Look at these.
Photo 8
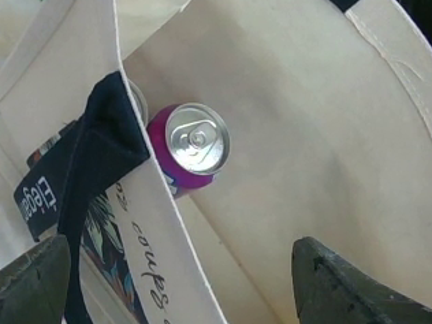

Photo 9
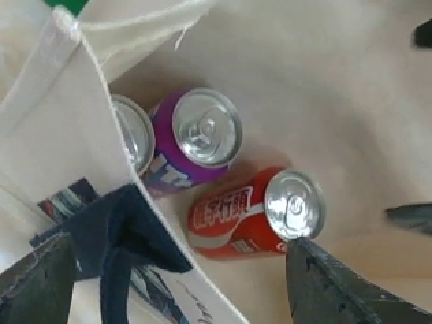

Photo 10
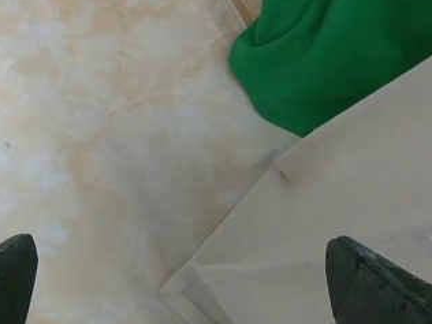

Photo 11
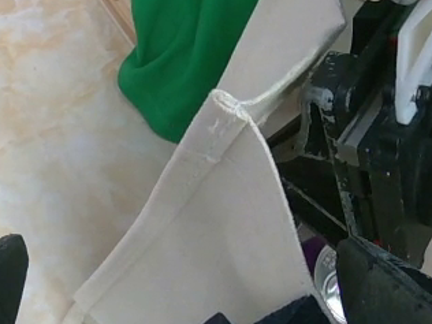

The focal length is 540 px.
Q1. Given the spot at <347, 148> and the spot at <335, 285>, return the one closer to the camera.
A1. The spot at <347, 148>

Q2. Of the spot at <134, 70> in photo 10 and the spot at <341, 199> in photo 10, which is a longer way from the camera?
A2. The spot at <134, 70> in photo 10

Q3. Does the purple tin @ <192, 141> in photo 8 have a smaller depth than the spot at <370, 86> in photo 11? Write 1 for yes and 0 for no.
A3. 0

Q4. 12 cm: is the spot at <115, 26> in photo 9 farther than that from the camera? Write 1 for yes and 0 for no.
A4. 1

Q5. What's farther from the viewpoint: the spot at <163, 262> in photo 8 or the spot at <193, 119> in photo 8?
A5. The spot at <193, 119> in photo 8

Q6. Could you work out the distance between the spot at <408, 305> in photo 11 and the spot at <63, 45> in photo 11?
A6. 37.0 cm

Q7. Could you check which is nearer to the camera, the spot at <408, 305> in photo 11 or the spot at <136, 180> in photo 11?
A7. The spot at <408, 305> in photo 11

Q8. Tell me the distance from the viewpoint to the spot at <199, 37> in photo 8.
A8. 38.6 cm

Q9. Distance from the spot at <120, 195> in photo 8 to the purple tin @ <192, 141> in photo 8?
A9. 13.3 cm

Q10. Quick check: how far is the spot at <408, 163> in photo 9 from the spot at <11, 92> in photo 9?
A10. 26.1 cm

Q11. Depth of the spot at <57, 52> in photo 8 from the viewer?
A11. 28.4 cm

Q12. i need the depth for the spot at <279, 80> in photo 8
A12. 38.6 cm

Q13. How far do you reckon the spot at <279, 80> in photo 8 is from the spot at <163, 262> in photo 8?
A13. 18.8 cm

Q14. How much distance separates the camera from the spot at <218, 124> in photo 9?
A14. 36.2 cm

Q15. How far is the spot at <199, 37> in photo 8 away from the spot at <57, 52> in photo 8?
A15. 12.9 cm

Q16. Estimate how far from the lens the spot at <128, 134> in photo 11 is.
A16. 40.6 cm

